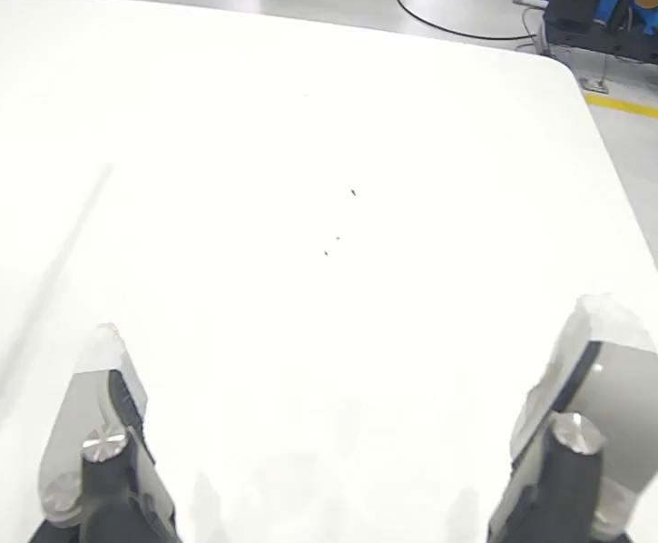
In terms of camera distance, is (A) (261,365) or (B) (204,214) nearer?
(A) (261,365)

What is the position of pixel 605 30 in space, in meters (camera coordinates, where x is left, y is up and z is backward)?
(-1.196, 1.040, -1.905)

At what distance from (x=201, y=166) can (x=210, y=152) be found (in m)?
0.018

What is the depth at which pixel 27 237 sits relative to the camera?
269mm

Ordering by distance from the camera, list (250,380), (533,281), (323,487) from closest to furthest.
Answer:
(323,487), (250,380), (533,281)

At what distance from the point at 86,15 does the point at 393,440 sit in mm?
532

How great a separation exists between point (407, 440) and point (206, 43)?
1.389 feet

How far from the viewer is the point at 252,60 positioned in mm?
429

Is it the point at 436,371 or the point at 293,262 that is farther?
the point at 293,262

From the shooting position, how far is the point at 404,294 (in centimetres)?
26.9

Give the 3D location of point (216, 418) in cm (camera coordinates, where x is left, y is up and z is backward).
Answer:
(5.5, -7.3, -21.1)

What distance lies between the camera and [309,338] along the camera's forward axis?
244mm

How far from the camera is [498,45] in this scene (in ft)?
7.023

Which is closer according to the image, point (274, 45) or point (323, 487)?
point (323, 487)

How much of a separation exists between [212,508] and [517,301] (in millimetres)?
212

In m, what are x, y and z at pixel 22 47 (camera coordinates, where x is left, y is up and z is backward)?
(0.302, 0.223, -0.416)

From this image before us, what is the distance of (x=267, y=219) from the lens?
298mm

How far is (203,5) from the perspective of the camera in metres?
2.234

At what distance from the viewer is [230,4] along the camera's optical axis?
7.396ft

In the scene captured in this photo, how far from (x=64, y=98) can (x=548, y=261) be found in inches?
16.04

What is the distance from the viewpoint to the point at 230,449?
0.664ft

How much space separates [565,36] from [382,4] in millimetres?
960

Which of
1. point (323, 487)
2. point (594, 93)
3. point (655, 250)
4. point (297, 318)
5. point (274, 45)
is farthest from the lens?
point (594, 93)
